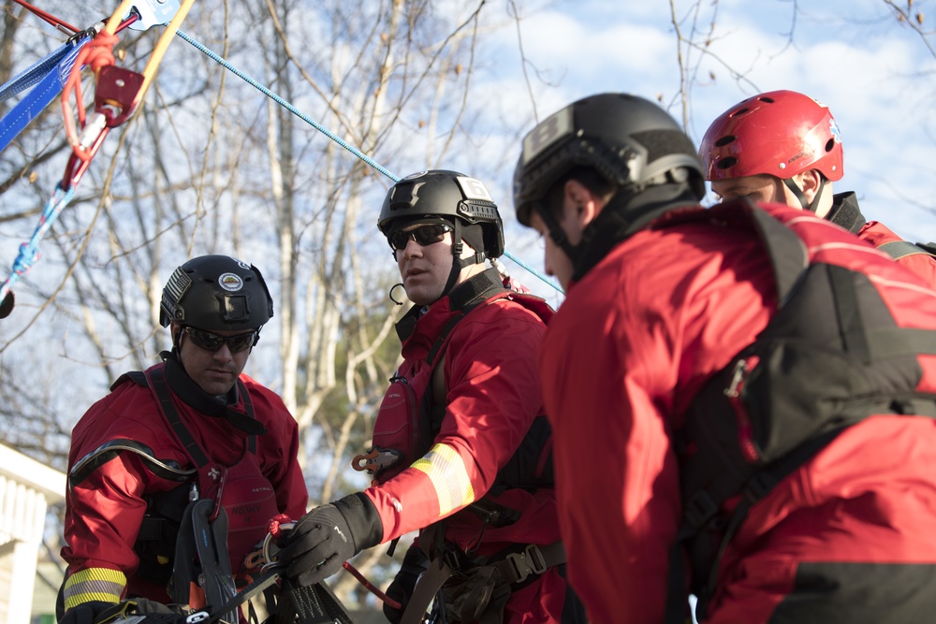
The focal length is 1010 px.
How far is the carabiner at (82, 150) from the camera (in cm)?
299.2
